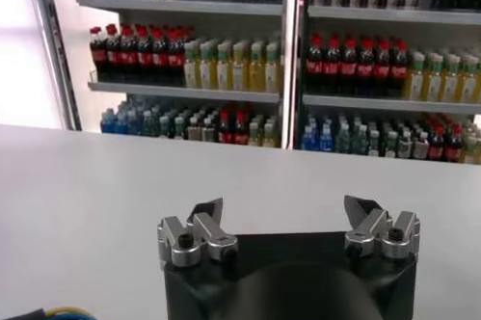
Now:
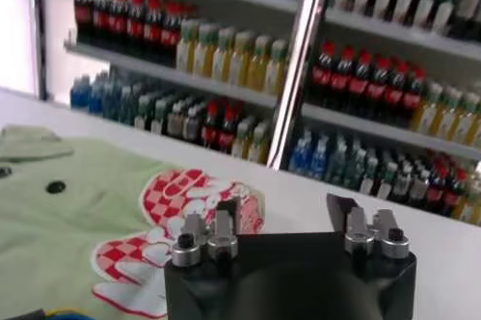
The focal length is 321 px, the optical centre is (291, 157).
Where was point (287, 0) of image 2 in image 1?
[270, 6]
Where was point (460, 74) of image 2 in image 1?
[442, 38]
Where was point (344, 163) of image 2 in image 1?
[349, 139]
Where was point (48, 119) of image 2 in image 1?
[117, 143]
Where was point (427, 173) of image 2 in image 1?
[426, 135]
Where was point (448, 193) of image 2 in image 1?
[448, 148]
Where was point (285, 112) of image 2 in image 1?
[289, 104]
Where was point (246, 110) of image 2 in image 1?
[254, 110]
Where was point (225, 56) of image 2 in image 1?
[226, 66]
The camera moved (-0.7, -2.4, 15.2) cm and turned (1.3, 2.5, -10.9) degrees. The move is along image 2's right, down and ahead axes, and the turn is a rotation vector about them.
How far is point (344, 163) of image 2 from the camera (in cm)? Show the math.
Match in image 1: (349, 139)
Lens distortion: small
Without the rotation = (349, 139) rotated by (-1.3, -2.5, 10.9) degrees = (336, 156)
Shift in x = 336 - 344 = -8 px, too small to triangulate
Estimated depth ~ 129.0 cm
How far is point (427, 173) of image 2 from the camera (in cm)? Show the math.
Match in image 1: (426, 135)
Lens distortion: small
Without the rotation = (426, 135) rotated by (-1.3, -2.5, 10.9) degrees = (411, 167)
Shift in x = 411 - 427 = -16 px
Pixels from centre = 411 - 291 = 120 px
Depth = (focal length * move right - pixels from centre * move ahead) / shift = (321 * (-0.7) - 120 * 15.2) / (-16) = (-224.7 - 1824) / (-16) = -2048.7 / (-16) = 128.0 cm
